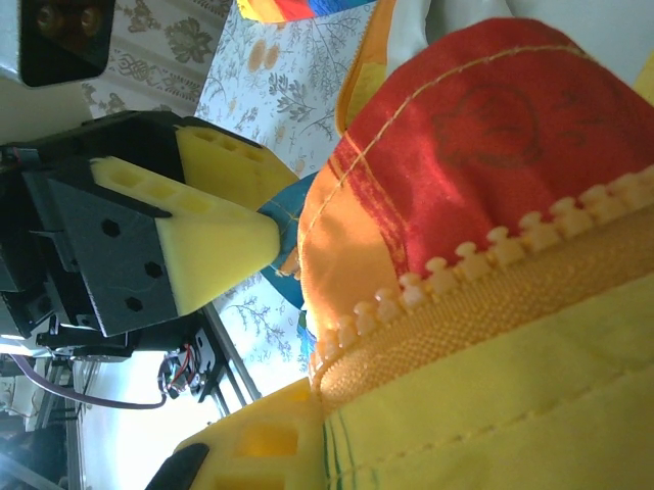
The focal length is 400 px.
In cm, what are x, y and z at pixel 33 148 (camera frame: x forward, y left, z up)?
(12.8, 9.6, 3.1)

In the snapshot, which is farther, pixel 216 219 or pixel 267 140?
pixel 267 140

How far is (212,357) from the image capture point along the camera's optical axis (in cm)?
42.4

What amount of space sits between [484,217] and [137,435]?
2.230 ft

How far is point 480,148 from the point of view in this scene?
66mm

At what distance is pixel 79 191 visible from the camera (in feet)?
0.374

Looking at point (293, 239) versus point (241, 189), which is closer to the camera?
point (293, 239)

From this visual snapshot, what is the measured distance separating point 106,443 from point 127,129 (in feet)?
2.438

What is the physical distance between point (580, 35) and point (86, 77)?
222 millimetres

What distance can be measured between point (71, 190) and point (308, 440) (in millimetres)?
99

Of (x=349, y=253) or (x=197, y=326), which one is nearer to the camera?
(x=349, y=253)

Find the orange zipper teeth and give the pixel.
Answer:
(480, 260)

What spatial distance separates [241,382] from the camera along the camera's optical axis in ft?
1.277

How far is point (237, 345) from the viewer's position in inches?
15.92

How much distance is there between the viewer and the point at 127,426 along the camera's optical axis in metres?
0.630

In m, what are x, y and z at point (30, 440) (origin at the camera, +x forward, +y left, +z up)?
(3.292, 2.500, -1.634)

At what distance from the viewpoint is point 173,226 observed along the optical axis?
116mm

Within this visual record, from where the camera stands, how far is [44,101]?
0.491 feet
